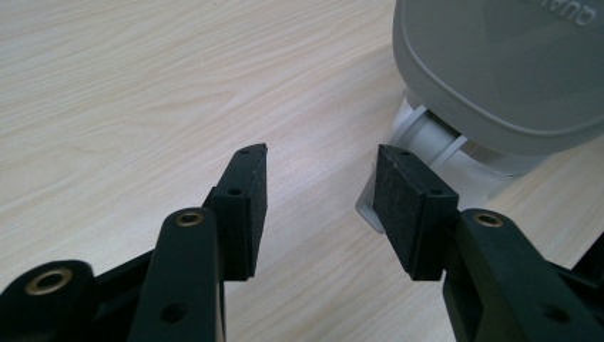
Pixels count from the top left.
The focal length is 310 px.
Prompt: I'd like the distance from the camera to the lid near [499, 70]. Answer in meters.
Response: 0.093 meters

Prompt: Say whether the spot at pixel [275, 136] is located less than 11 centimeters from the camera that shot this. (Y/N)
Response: N

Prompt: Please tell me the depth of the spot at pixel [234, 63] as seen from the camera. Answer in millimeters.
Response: 268 millimeters

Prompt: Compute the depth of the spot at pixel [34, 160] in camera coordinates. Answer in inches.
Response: 8.1 inches

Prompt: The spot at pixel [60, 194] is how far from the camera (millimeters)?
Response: 193 millimeters

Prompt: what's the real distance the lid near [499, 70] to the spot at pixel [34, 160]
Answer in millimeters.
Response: 265 millimeters

